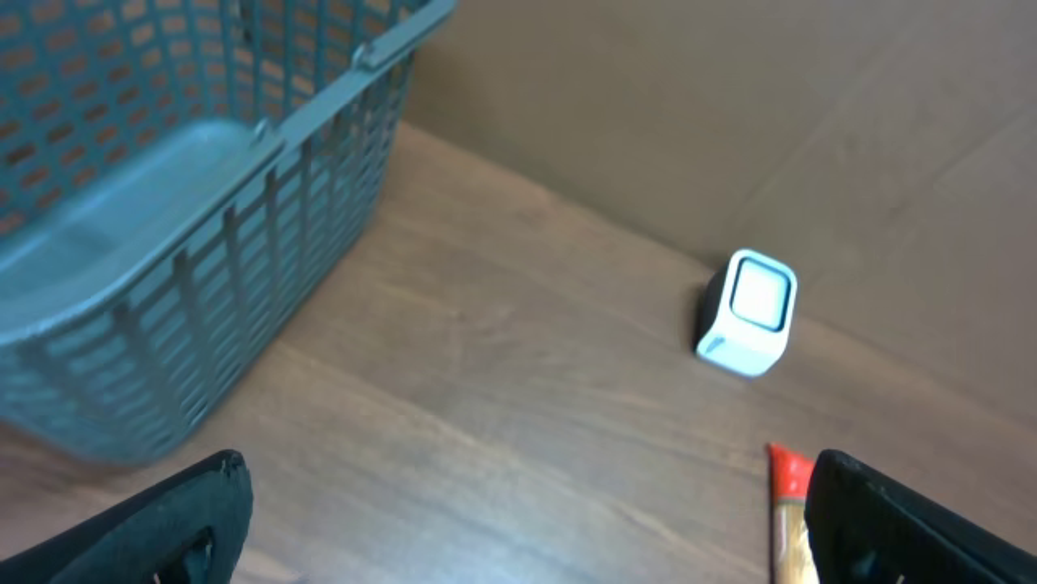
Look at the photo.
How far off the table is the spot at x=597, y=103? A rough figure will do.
140 mm
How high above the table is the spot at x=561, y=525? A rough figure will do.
0 mm
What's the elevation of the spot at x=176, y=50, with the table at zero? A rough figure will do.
122 mm
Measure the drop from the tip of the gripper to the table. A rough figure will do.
381 mm
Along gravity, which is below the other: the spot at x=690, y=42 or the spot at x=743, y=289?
the spot at x=743, y=289
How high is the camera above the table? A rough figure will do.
473 mm
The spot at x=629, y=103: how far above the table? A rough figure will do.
158 mm
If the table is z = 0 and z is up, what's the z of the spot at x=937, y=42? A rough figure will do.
346 mm
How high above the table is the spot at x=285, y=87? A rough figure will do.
94 mm
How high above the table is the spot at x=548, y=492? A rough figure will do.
0 mm
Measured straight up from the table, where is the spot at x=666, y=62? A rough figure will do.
220 mm
